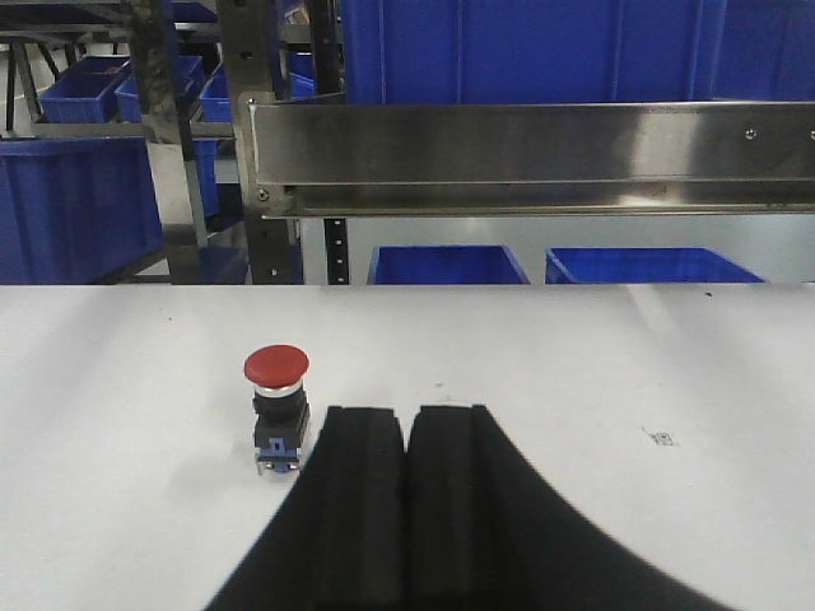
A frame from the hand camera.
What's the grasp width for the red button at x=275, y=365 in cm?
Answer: 3.6 centimetres
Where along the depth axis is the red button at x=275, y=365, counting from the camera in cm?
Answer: Approximately 36.9 centimetres.
